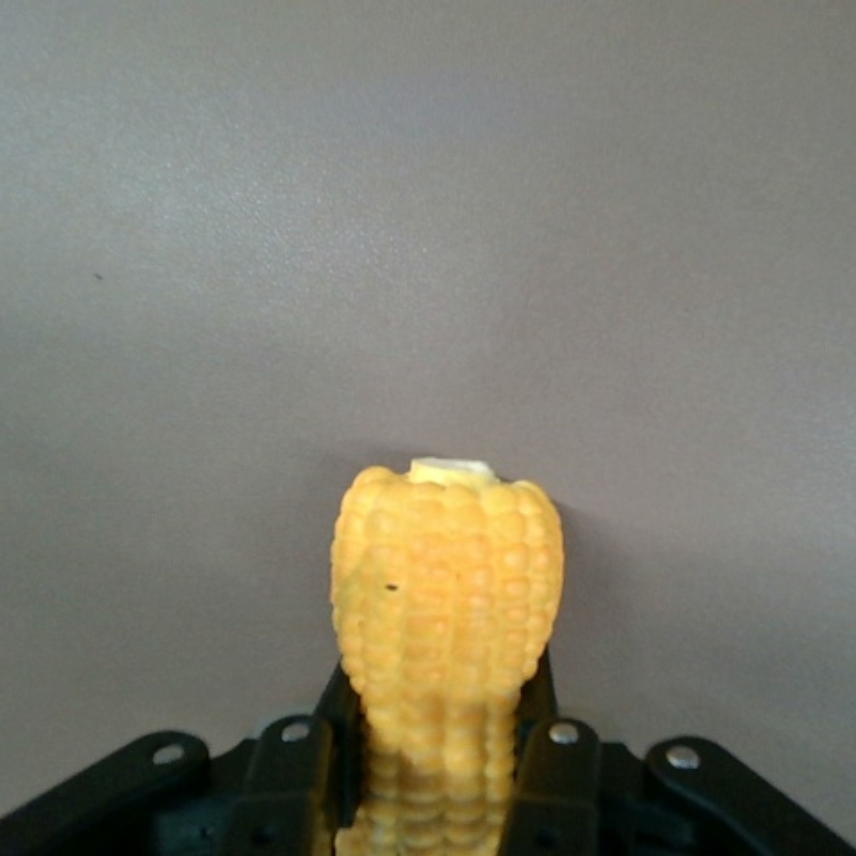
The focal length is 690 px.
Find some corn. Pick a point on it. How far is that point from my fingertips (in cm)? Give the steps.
Where the fingertips would meet: at (451, 682), depth: about 16.4 cm
Corn: at (446, 575), depth: about 12.5 cm
Ahead = object depth - fingertip depth = 12.5 - 16.4 = -3.9 cm
Right of the fingertips: about 0.2 cm
Down from the fingertips: about -3.4 cm
Distance = sqrt(ahead^2 + right^2 + down^2) = sqrt((-3.9)^2 + 0.2^2 + (-3.4)^2) = 5.2 cm
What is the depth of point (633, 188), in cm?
16.5
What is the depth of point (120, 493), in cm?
17.3
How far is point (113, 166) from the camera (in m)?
0.171
